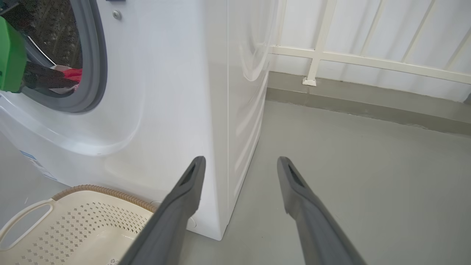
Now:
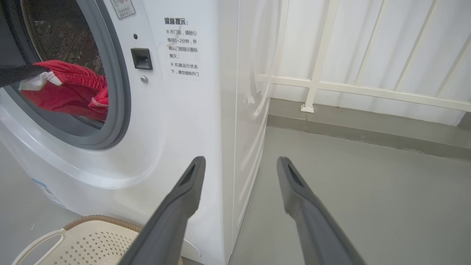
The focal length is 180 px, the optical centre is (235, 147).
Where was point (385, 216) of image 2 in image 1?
[384, 190]
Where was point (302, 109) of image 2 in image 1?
[304, 82]
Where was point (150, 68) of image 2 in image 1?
[123, 0]
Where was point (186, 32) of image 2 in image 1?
out of view
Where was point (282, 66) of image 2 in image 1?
[284, 34]
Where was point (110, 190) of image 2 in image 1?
[97, 158]
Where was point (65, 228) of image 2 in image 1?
[54, 198]
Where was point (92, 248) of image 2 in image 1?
[85, 220]
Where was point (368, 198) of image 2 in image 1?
[368, 172]
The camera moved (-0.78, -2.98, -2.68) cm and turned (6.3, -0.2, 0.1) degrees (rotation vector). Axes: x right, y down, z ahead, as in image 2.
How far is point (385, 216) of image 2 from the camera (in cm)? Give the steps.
Same point in image 1: (384, 190)
Lens distortion: too large to triangulate
Depth by eye ≈ 59.2 cm
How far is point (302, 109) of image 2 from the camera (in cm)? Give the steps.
Same point in image 1: (304, 82)
Lens distortion: small
Without the rotation = (304, 82) rotated by (-6.3, 0.2, -0.1) degrees = (302, 103)
Parallax in y = 103 − 109 = -6 px, too small to triangulate
Depth by eye ≈ 109.7 cm
